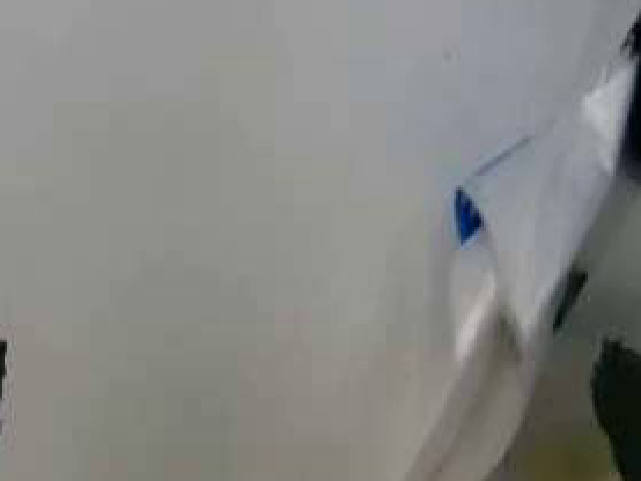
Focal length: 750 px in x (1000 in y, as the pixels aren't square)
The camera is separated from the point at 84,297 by 48.3 cm.
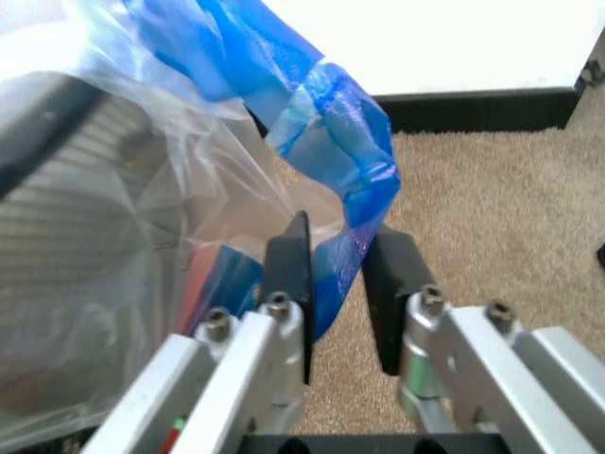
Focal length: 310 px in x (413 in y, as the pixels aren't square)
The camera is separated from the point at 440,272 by 34.0 cm.
